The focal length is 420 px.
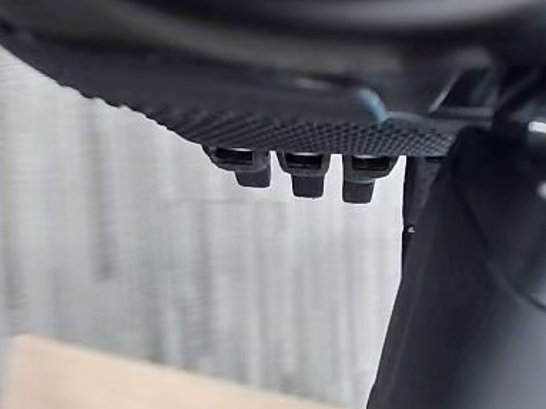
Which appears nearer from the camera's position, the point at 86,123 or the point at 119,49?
the point at 119,49

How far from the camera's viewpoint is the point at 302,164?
0.122 m

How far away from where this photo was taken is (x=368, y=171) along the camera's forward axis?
12.3 cm

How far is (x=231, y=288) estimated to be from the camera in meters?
0.897

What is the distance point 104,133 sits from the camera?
752mm

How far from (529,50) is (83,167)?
752 millimetres

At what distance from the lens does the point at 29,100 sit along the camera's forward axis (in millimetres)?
683

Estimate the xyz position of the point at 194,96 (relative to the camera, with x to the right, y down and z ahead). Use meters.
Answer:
(-0.009, -0.013, 0.056)

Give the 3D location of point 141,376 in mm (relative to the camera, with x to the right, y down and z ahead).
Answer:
(-107, 143, 359)

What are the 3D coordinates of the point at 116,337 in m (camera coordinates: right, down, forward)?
(-0.255, 0.220, 0.731)

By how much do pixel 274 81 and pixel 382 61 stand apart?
0.013m

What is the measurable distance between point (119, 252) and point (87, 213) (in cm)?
7.9

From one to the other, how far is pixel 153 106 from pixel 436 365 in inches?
2.01

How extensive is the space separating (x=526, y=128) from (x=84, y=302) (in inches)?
29.50

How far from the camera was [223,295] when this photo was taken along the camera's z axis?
0.881 m

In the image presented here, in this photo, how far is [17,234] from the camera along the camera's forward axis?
0.653m

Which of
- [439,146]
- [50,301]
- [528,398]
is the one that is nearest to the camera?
[528,398]

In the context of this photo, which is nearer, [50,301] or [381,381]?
[381,381]

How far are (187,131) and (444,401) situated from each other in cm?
6.4

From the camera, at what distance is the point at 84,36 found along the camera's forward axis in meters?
0.051

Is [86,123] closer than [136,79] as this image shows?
No

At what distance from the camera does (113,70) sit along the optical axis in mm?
55

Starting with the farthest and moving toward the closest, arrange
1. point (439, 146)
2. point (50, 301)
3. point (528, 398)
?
1. point (50, 301)
2. point (439, 146)
3. point (528, 398)
